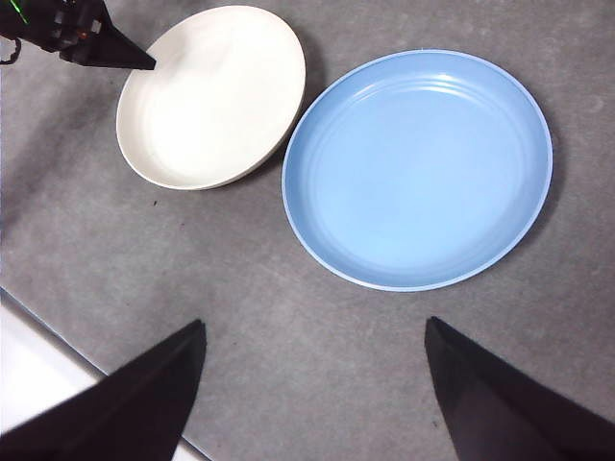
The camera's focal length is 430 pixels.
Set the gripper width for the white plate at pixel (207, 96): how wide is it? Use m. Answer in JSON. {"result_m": 0.198}
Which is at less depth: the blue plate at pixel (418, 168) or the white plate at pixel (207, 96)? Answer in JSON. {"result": "blue plate"}
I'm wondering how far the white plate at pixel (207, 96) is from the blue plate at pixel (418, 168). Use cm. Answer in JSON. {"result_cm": 23.1}
